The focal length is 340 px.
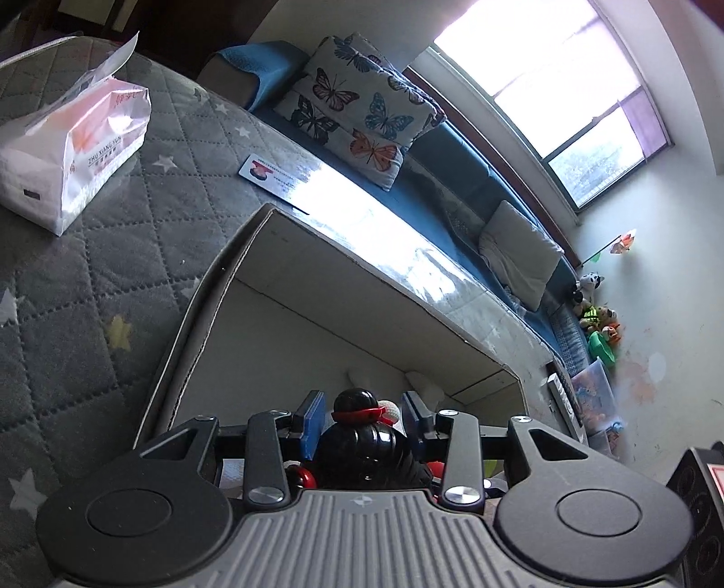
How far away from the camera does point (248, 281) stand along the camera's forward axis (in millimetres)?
221

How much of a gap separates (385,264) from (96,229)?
293 mm

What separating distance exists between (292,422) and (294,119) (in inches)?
52.61

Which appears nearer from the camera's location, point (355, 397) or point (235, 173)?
point (355, 397)

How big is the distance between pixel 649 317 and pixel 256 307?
252.4 centimetres

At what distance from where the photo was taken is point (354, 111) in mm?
1204

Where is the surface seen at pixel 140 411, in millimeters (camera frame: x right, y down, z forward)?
(-116, 48, 140)

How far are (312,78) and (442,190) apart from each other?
0.91 metres

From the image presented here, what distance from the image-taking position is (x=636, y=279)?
1881mm

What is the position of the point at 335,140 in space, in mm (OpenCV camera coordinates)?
(-117, -715, 1221)

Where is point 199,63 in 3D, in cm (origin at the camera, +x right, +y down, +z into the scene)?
(-93.9, -144.3, 131.9)

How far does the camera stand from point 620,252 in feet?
6.58

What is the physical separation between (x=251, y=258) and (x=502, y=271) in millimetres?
1826

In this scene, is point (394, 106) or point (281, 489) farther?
point (394, 106)

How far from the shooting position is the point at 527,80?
1852mm

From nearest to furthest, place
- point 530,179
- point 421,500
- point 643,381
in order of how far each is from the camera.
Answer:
point 421,500
point 643,381
point 530,179

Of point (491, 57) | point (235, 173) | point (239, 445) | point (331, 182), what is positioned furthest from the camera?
point (491, 57)

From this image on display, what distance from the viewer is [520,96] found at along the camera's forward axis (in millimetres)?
1958

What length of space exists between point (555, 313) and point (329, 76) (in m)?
2.09

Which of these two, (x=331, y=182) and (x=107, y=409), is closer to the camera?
(x=107, y=409)

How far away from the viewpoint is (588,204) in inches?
98.66

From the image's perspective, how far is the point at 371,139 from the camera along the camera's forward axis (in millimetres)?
1271

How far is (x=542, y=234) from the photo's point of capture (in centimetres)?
180.5
